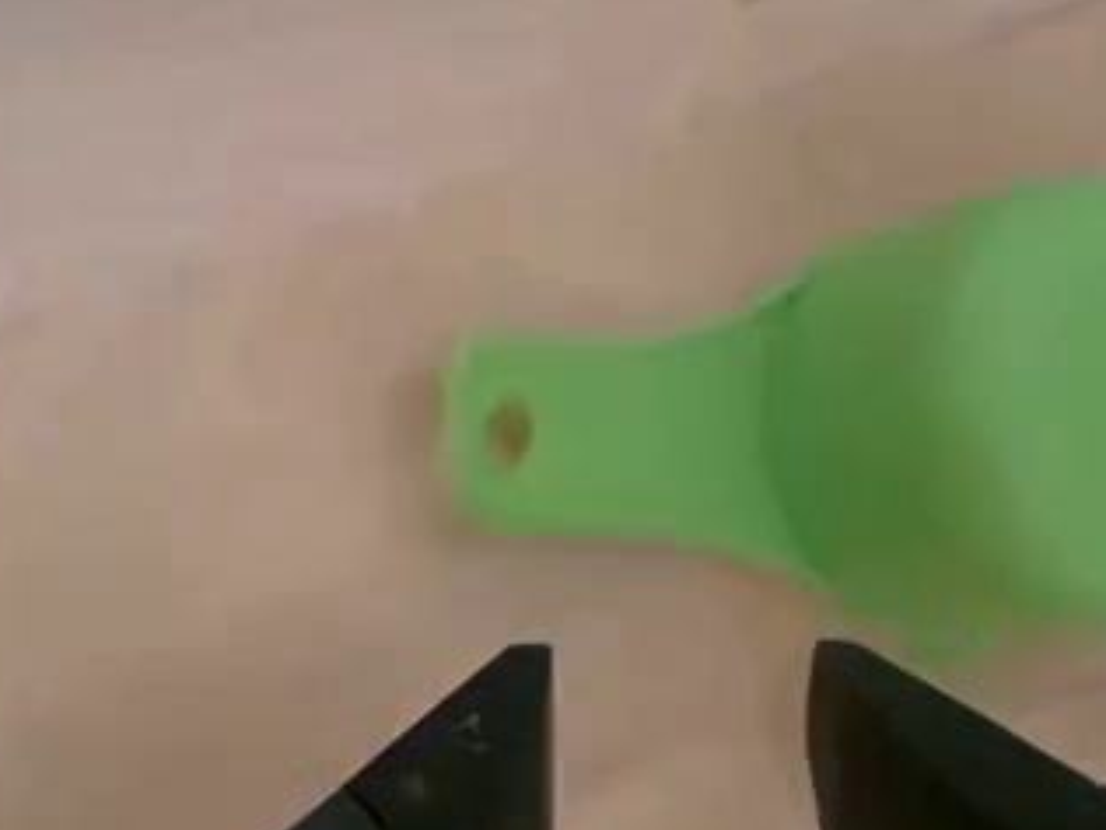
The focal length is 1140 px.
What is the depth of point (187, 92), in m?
0.17
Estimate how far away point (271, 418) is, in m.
0.17
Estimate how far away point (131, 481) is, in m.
0.16
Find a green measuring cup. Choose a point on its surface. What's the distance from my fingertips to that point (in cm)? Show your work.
Where the fingertips would meet: pixel (677, 702), depth ~ 11.0 cm
Green measuring cup: pixel (957, 436), depth ~ 16.8 cm
Ahead = object depth - fingertip depth = 16.8 - 11.0 = 5.8 cm
Right of the fingertips ~ 4.7 cm
Down from the fingertips ~ -2.9 cm
Total distance = sqrt(ahead**2 + right**2 + down**2) = sqrt(5.8**2 + 4.7**2 + (-2.9)**2) = 8.0 cm
